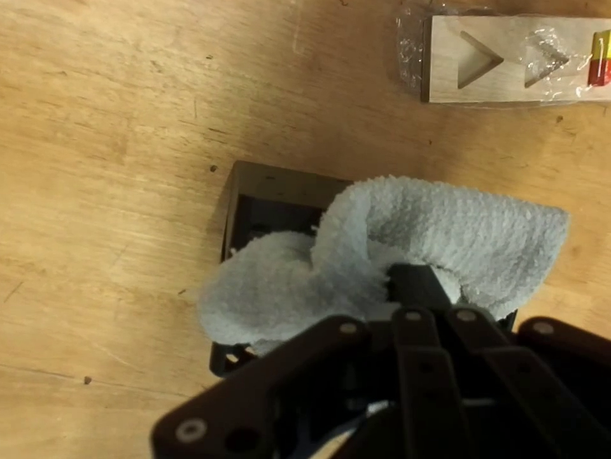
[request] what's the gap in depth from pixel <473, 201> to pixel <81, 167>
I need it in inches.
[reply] 5.0 inches.
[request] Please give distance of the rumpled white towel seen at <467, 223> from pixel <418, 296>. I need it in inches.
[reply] 1.7 inches.
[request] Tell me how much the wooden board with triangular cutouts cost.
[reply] I can't tell what the wooden board cost from the photo.
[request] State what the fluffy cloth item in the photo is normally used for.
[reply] It is normally used for drying or wiping things.
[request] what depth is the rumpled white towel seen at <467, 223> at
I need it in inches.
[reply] 6.6 inches.
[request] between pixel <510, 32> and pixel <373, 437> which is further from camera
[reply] Pixel <510, 32>.
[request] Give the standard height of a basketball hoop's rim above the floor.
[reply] 10 feet, or about 3.05 metres.
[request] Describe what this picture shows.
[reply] A black gripper is over a rumpled light grey towel draped on a dark box on a wooden surface, with a wooden board with triangular cutouts in clear plastic at the top right.
